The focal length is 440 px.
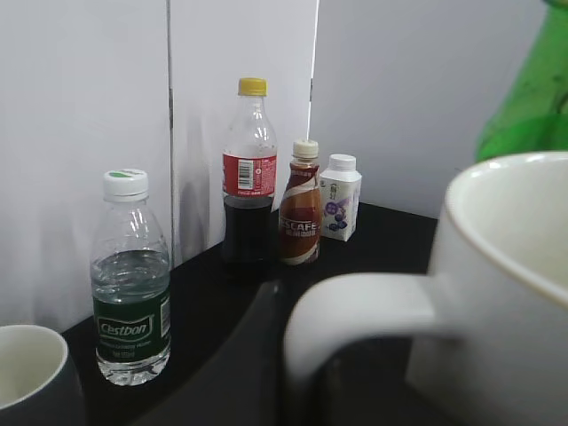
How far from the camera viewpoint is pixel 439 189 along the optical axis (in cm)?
80.0

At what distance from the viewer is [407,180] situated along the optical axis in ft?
2.717

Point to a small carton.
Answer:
(339, 198)

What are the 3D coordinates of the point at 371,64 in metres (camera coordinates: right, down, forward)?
(0.161, -0.246, 0.812)

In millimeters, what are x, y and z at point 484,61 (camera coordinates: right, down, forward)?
(327, -222, 722)

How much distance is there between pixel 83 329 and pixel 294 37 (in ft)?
1.847

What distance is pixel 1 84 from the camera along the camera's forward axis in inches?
13.04

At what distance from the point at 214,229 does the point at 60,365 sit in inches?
14.43

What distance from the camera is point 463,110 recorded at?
0.753m

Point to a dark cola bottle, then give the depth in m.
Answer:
[249, 177], 0.486 m

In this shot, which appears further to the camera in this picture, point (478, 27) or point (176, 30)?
point (478, 27)

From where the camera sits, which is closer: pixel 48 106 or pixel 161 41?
pixel 48 106

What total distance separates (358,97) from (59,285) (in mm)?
619

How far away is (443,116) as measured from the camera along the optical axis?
772mm

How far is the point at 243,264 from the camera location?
51.7cm

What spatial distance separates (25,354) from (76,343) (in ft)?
0.384

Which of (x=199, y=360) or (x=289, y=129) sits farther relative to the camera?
(x=289, y=129)

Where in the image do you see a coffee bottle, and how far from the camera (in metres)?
(301, 209), 0.562 metres

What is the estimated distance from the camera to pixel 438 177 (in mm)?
797

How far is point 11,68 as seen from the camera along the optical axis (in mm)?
336

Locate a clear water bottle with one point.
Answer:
(131, 276)
